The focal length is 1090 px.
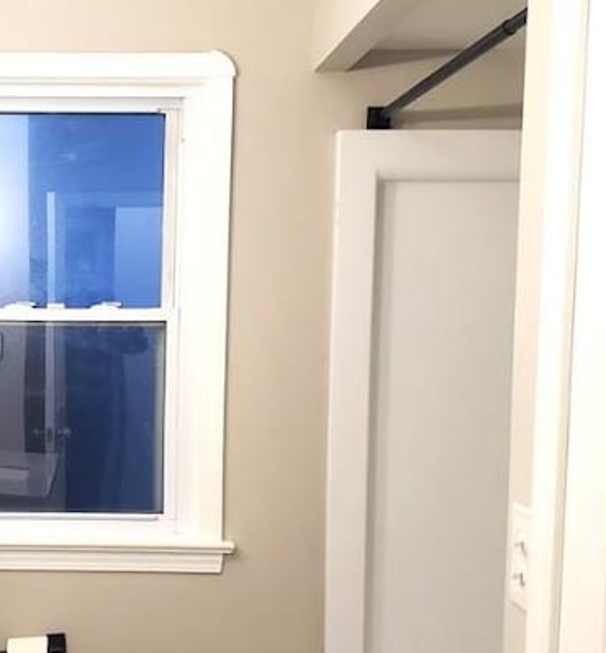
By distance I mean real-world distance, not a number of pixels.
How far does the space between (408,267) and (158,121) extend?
30.3 inches

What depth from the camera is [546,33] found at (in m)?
1.34

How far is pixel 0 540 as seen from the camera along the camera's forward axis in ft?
9.28

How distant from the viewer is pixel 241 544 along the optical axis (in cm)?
285

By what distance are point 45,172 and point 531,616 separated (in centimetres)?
206

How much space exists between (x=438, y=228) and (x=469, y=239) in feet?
0.28

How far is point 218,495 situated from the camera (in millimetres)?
2841

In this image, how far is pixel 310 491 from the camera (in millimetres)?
2862

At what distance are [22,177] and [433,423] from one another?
1266 mm

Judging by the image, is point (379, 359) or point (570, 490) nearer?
point (570, 490)

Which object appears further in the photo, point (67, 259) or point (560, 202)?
point (67, 259)

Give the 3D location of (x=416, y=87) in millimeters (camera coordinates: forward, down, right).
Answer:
(2649, -566, 271)

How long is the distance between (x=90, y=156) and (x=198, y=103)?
330mm

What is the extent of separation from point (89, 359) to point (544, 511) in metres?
1.90

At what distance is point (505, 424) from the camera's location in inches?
111

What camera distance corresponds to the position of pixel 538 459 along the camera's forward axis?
1.30 m

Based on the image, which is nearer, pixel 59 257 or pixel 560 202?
pixel 560 202

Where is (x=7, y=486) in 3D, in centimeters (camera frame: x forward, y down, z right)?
(296, 44, -81)

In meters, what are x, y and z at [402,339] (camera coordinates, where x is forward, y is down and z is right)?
(2.82, 0.03, 0.26)

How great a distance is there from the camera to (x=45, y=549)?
2.83m

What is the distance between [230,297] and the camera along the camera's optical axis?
2841 millimetres
